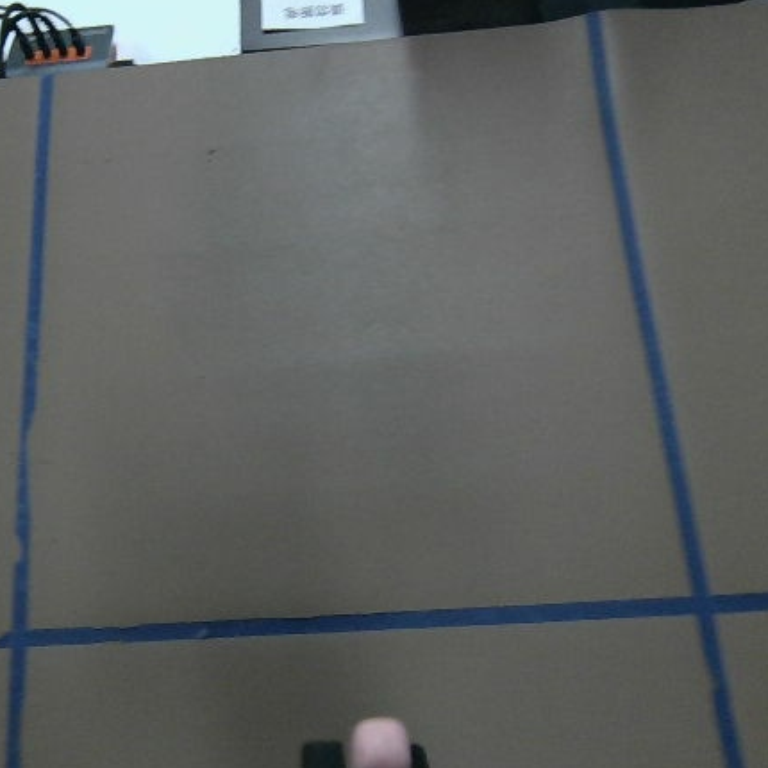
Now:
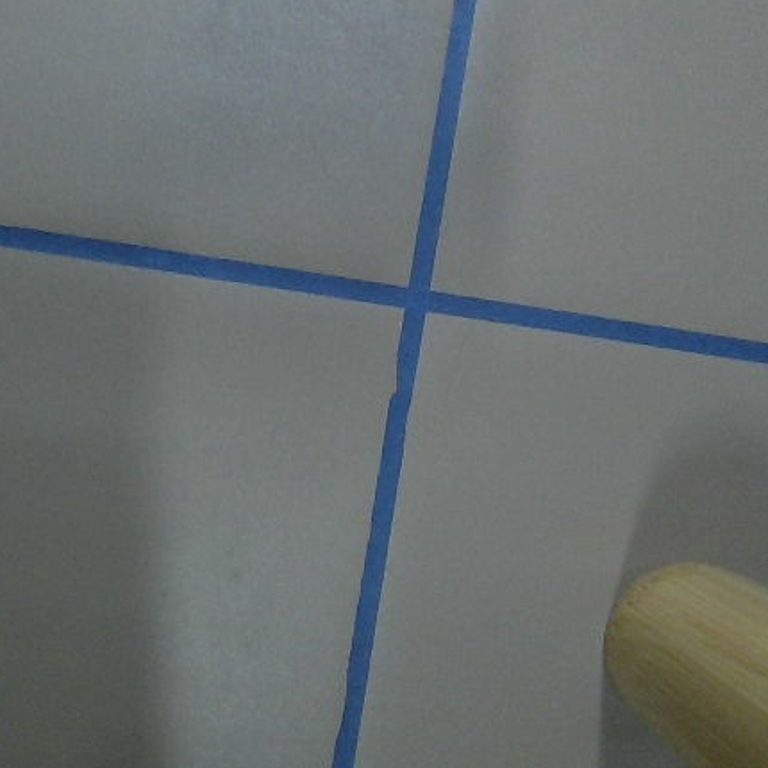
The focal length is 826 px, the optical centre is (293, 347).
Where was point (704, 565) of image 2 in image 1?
out of view
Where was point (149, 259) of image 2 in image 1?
[475, 618]
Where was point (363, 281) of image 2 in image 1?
[647, 599]
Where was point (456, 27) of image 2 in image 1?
[654, 389]
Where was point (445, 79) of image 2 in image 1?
[659, 428]
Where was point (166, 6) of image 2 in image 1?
[439, 425]
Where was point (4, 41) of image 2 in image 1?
[332, 477]
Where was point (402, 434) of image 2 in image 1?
[723, 725]
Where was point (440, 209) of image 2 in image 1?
[689, 528]
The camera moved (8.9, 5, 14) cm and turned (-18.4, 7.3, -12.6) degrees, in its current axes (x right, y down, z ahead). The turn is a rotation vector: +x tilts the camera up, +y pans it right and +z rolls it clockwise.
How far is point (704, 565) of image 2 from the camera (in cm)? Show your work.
Same point in image 1: out of view, so can't triangulate
Estimated depth: about 38.8 cm
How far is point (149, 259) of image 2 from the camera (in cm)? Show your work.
Same point in image 1: (475, 618)
Lens distortion: small
Without the rotation = (475, 618) rotated by (18.4, -7.3, 12.6) degrees = (330, 363)
Parallax in x = 330 - 149 = 181 px
Pixels from centre = 330 - 293 = 37 px
Depth = (focal length * move right - pixels from centre * move ahead) / parallax = (826 * 8.9 - 37 * 14) / 181 = (7351.4 - 518) / 181 = 6833.4 / 181 = 37.8 cm
